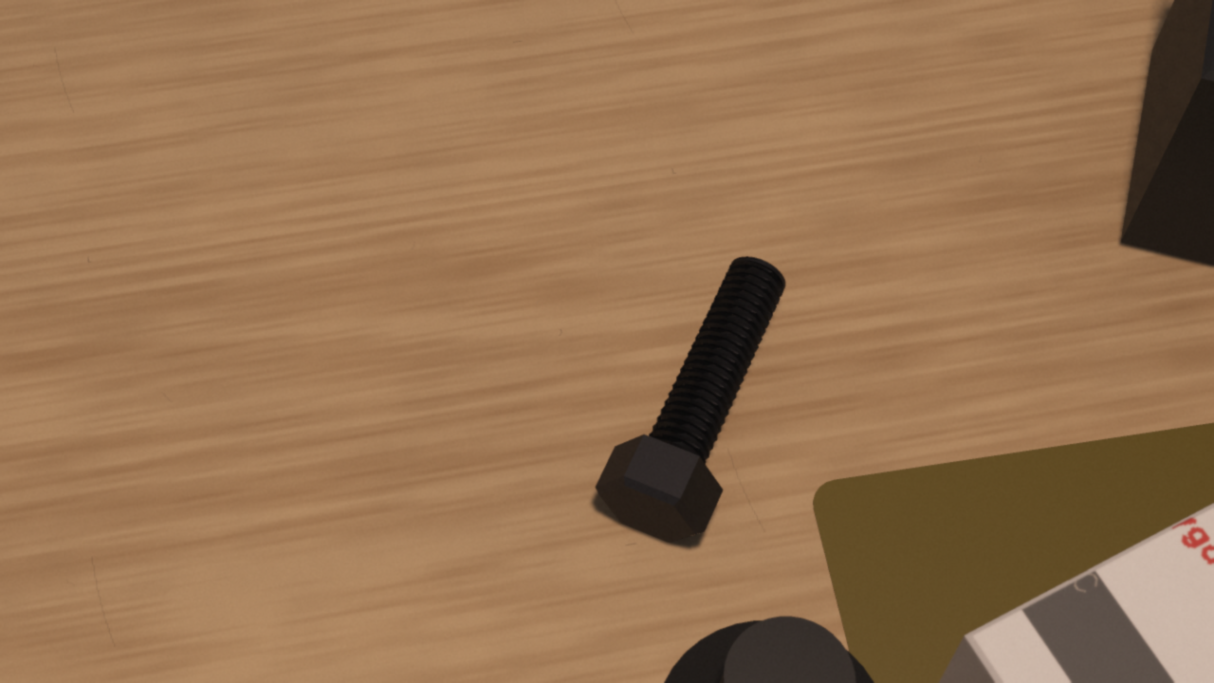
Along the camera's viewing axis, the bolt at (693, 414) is 57.3 cm out.
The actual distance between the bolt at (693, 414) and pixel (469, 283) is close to 9.6 cm.
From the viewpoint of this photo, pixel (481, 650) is 55.8 cm away.
